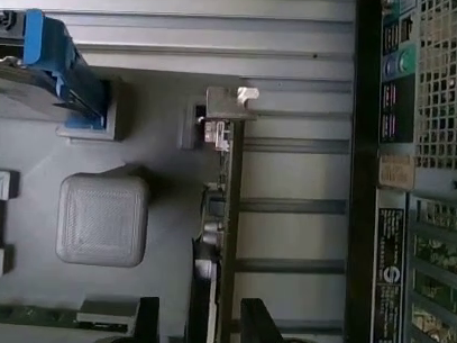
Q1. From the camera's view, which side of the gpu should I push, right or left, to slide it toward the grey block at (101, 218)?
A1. right

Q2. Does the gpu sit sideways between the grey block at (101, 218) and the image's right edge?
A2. yes

